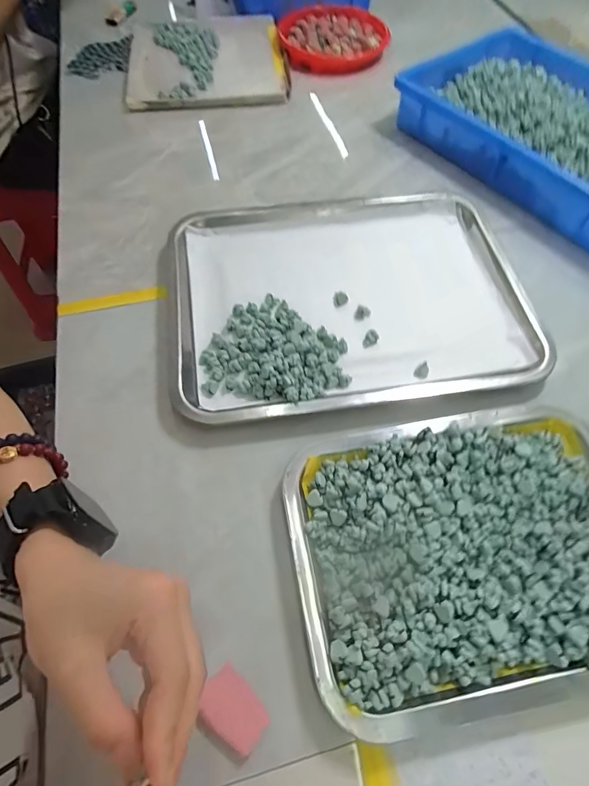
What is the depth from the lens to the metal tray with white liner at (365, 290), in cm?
41.4
